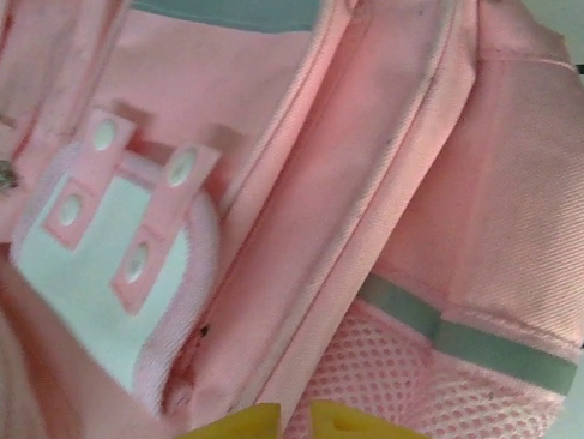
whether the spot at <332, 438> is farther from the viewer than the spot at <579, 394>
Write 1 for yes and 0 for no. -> 0
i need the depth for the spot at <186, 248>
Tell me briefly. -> The z-distance from the camera to the spot at <186, 248> is 0.137 m.
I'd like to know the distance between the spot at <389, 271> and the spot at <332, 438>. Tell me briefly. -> Taking depth into account, the spot at <389, 271> and the spot at <332, 438> are 0.072 m apart.
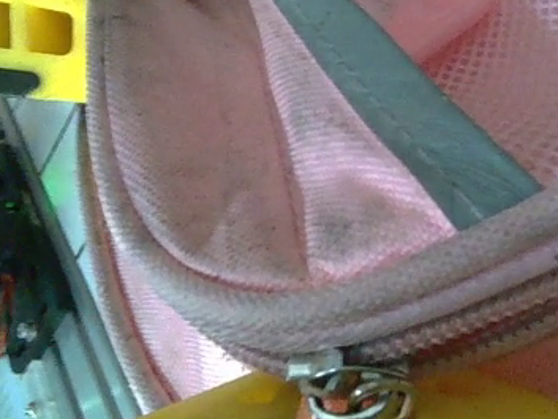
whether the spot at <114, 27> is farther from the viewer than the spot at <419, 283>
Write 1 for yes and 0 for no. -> 1
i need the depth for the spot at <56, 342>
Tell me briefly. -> The z-distance from the camera to the spot at <56, 342> is 0.426 m.
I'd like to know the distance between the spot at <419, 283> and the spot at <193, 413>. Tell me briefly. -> Taking depth into account, the spot at <419, 283> and the spot at <193, 413> are 0.032 m apart.
